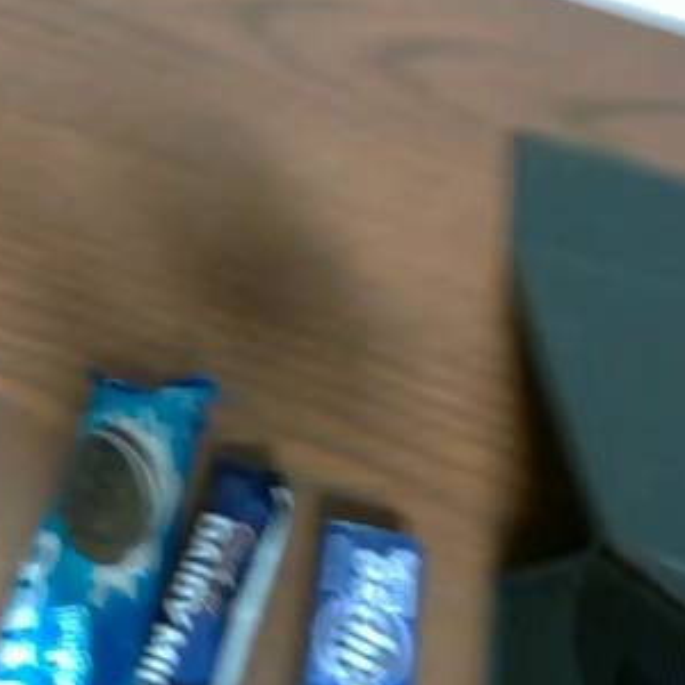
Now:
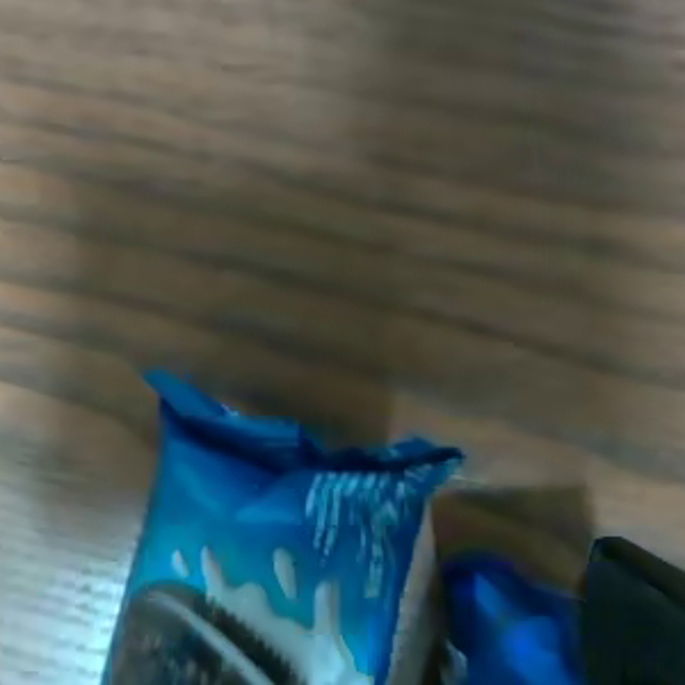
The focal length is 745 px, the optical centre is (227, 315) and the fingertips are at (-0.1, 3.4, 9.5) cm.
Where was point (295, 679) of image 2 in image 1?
[151, 457]
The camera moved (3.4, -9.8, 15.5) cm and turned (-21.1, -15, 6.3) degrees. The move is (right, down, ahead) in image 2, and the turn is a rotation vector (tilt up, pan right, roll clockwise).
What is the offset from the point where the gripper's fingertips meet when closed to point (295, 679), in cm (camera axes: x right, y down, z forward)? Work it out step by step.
Same point in image 1: (151, 457)
Lens distortion: small
Without the rotation = (151, 457) rotated by (21.1, 15, -6.3) degrees = (350, 175)
Disparity in y = 175 - 679 = -504 px
Pixels from centre = 175 - 315 = -140 px
Depth = (focal length * move down - pixels from centre * move ahead) / disparity = (745 * (-9.8) - (-140) * 15.5) / (-504) = (-7301 - (-2170)) / (-504) = -5131 / (-504) = 10.2 cm
Right of the camera = (x - centre x) * depth / focal length = (295 - 227) * 10.2 / 745 = 0.9 cm
Down from the camera = (y - centre y) * depth / focal length = (679 - 315) * 10.2 / 745 = 5.0 cm
From the fingertips = (right, down, depth) - fingertips = (0.9, 5.0, 10.2) - (-0.1, 3.4, 9.5) = (1.0, 1.6, 0.7) cm
If I closed now, would that point be between the fingertips? maybe
